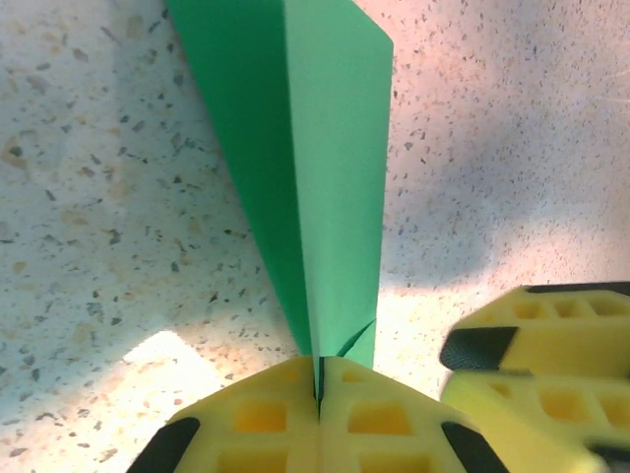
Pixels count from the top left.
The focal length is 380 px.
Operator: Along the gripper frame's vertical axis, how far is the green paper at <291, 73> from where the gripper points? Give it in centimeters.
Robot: 6.5 up
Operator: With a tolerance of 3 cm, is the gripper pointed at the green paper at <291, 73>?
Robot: nope
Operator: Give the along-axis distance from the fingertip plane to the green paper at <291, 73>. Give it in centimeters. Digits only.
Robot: 4.7
